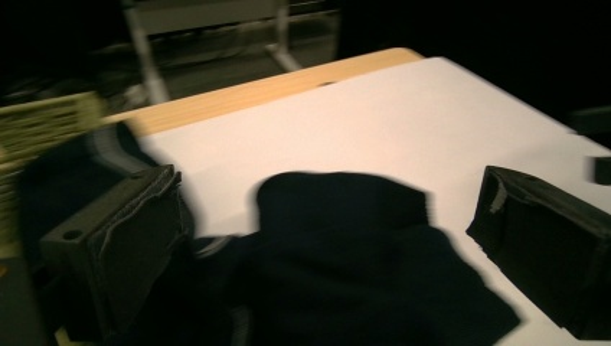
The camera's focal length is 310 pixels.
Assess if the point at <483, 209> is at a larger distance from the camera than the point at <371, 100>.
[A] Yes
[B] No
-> B
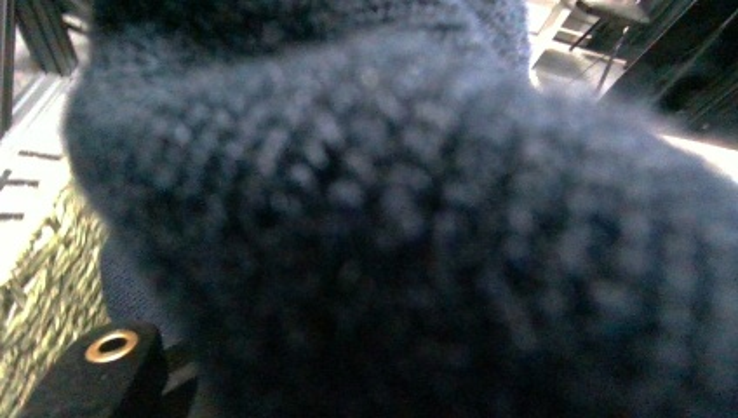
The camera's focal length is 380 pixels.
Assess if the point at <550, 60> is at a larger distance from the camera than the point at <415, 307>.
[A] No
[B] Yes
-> B
